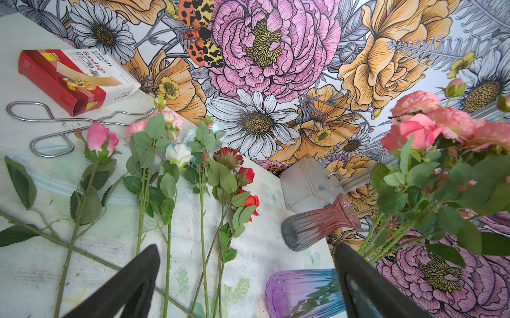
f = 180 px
(1) If this photo were rotated a quarter turn clockwise, which part would the pink ruffled bloom end up in, bottom or top?
Solution: Top
(2) Pushing it away from the image centre, which direction does the pink ruffled bloom go: left or right?
Solution: Left
